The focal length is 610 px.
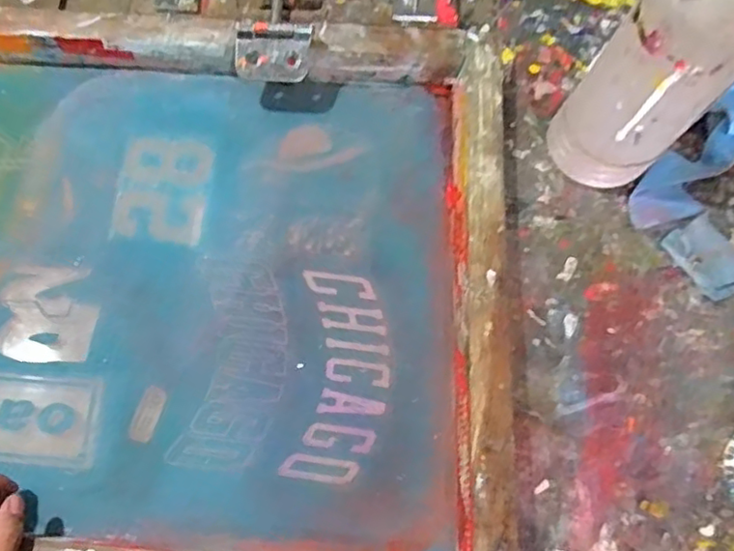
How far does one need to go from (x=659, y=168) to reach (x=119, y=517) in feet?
1.68

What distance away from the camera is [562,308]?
20.64 inches

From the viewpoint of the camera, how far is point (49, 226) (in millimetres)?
478

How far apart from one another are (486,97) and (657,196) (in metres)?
0.16

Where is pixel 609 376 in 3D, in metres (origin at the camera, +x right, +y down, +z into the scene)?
(0.177, 0.082, 0.507)

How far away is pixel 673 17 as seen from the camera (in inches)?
16.76

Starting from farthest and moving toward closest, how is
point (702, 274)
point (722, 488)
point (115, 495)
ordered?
point (702, 274), point (722, 488), point (115, 495)

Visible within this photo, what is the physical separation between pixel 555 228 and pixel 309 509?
304 mm

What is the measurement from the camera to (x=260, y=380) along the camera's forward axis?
453 mm

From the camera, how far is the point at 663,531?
1.548 feet

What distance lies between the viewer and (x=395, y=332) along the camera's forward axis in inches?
19.18

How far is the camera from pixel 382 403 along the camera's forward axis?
0.46 metres

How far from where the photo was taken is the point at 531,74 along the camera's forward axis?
23.86 inches

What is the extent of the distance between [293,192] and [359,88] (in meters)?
0.11

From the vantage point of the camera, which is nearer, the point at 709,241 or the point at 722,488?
the point at 722,488

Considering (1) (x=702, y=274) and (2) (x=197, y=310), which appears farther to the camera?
(1) (x=702, y=274)

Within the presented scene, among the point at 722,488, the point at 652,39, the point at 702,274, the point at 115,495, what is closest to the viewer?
the point at 115,495

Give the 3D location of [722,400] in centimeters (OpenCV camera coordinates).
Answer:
(25.7, 9.9, 51.5)

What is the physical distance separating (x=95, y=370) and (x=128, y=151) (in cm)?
19.1

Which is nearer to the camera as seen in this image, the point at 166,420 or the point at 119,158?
the point at 166,420

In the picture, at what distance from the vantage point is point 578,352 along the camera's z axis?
0.51m

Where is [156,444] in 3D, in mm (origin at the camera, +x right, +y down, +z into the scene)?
(-156, 125, 418)

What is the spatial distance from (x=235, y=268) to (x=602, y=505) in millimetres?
324
